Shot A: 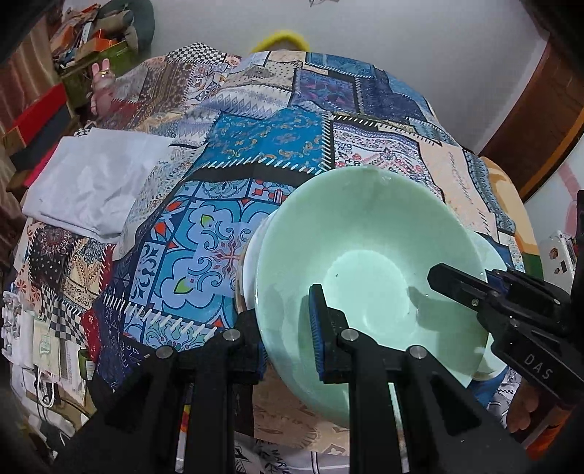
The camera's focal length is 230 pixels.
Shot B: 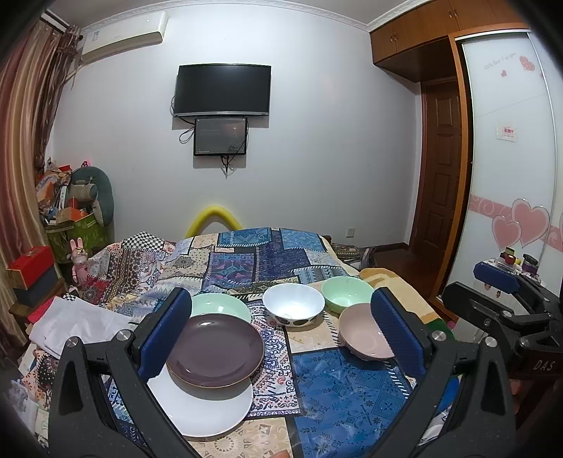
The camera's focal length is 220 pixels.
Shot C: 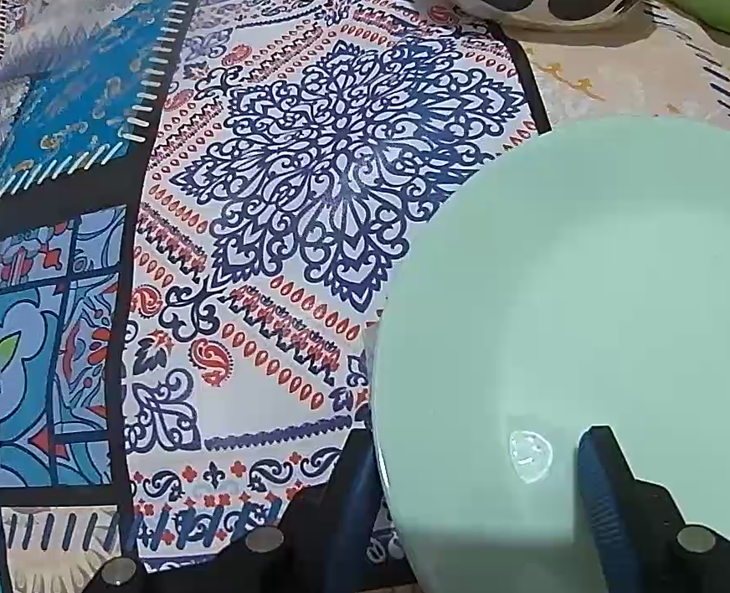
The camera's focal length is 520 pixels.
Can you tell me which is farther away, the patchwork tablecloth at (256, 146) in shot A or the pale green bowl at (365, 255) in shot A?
the patchwork tablecloth

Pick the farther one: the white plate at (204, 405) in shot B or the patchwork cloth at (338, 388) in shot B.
the patchwork cloth

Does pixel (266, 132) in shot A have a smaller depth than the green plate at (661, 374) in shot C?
no

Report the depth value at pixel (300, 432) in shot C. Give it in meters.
0.154m

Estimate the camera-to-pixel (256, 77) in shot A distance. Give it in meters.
0.516m

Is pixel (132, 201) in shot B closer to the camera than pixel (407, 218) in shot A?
no

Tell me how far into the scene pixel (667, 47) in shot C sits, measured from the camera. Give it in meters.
0.203m

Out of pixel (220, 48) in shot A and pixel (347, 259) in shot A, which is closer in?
pixel (347, 259) in shot A

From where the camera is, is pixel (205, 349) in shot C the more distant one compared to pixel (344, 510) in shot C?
yes

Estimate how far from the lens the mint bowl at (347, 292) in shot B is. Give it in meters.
0.570m

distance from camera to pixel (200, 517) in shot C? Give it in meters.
0.147m

